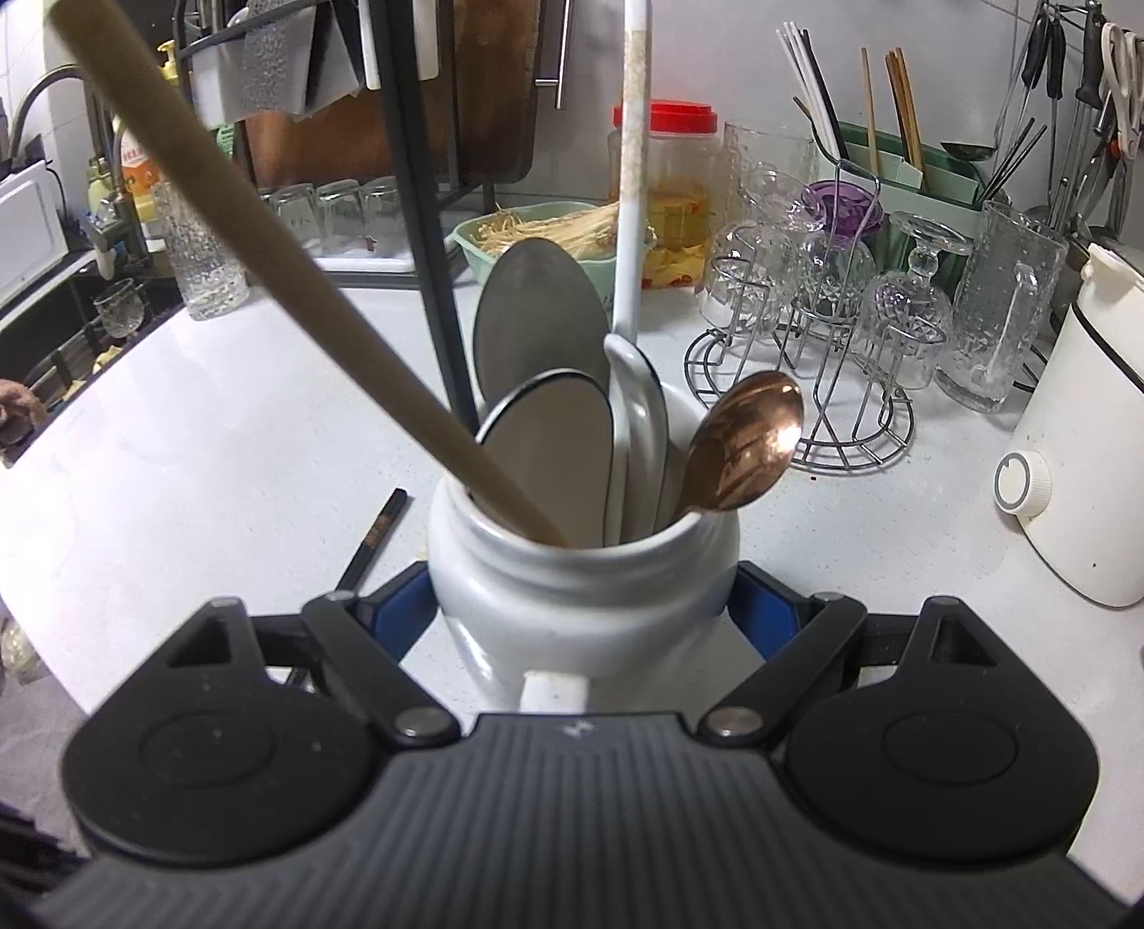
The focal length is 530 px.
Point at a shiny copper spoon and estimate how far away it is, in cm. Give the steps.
Position in the image: (744, 443)
Endpoints: (706, 510), (785, 374)
Size in pixels = sqrt((785 - 706)^2 + (510 - 374)^2) = 157 px
True size ≈ 3.0 cm
Distance from the camera = focal length * true size / size in pixels = 530 * 3.0 / 157 = 10.1 cm
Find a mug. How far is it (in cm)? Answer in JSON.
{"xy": [601, 630], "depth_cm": 9.6}
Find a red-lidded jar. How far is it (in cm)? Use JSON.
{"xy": [685, 143], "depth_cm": 38.8}
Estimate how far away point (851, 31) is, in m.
0.333
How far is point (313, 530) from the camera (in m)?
0.256
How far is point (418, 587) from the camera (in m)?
0.112
